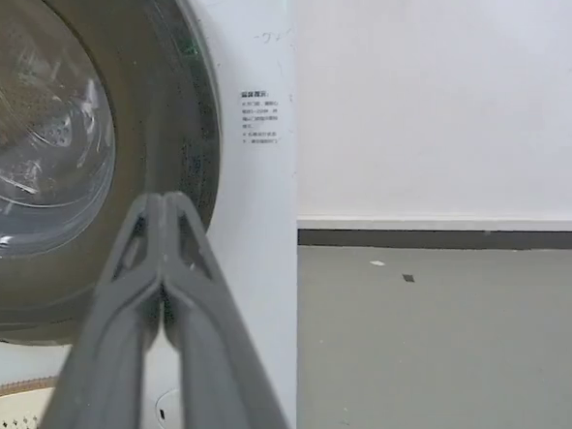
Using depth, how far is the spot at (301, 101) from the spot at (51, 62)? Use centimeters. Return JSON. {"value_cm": 57.8}
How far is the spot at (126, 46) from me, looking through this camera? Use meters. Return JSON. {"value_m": 0.332}
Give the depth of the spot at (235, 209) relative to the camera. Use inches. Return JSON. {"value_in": 17.4}
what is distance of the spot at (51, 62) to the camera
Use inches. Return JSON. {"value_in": 15.8}
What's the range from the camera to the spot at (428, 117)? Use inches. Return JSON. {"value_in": 37.0}
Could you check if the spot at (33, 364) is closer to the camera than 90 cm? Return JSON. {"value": true}
